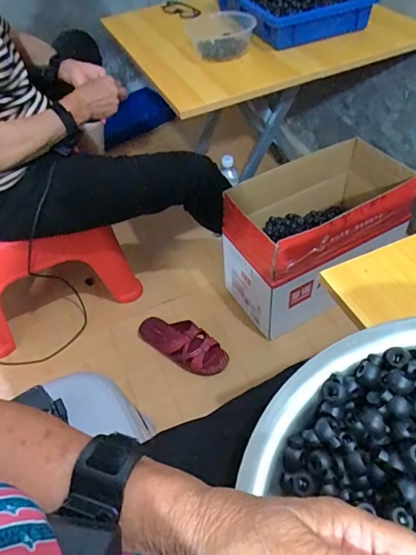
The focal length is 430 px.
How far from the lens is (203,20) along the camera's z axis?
3.186 feet

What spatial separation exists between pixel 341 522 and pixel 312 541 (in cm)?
2.4

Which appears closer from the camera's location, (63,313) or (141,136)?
(63,313)

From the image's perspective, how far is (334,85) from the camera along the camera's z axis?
135.3 cm

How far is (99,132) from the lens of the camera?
1.275 meters

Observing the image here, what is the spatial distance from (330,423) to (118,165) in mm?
697

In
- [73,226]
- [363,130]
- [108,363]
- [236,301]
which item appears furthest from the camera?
[363,130]

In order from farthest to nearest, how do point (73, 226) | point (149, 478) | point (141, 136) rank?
point (141, 136)
point (73, 226)
point (149, 478)

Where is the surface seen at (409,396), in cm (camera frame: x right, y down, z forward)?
(14.4, 8.5, 30.7)

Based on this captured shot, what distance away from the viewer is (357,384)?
1.065 ft

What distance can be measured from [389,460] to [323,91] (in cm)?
134.4

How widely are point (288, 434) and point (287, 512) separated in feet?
0.301

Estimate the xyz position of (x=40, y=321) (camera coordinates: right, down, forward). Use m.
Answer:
(-0.445, 0.117, 1.120)

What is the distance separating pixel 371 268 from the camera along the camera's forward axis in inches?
18.98

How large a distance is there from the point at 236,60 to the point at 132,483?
89.1 centimetres

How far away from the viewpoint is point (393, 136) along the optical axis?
1153 mm

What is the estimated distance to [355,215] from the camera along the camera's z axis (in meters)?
0.862

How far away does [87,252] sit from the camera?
96.3 centimetres

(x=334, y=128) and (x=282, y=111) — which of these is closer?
(x=282, y=111)

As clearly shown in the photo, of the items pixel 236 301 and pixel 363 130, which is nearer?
pixel 236 301

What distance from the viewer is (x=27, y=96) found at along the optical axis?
0.833 meters

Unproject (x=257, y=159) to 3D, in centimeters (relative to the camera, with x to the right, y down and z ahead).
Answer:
(13.8, -33.1, 119.1)

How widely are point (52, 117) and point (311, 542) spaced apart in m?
0.788
